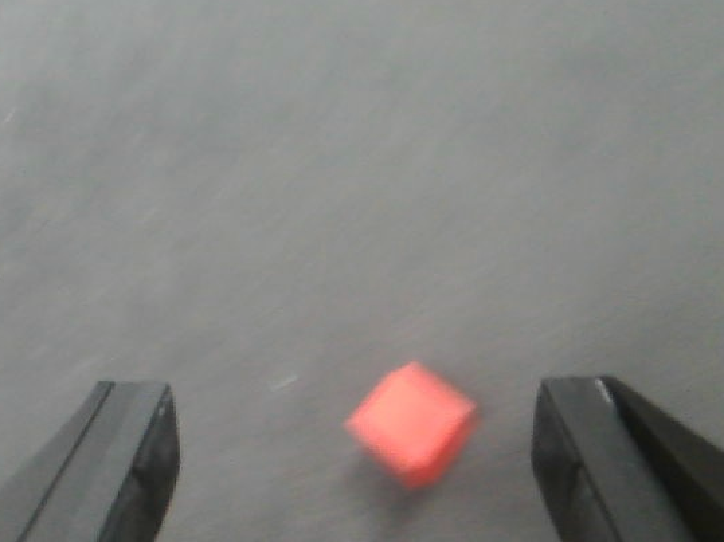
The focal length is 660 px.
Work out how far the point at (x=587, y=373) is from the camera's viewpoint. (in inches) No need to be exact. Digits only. 13
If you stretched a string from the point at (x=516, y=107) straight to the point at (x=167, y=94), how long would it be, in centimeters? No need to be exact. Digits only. 25
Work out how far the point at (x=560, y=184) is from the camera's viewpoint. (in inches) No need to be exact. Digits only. 15
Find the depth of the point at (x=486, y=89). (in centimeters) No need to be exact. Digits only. 43
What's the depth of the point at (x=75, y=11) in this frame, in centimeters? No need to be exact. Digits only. 54
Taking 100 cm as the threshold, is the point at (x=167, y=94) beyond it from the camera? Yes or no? no
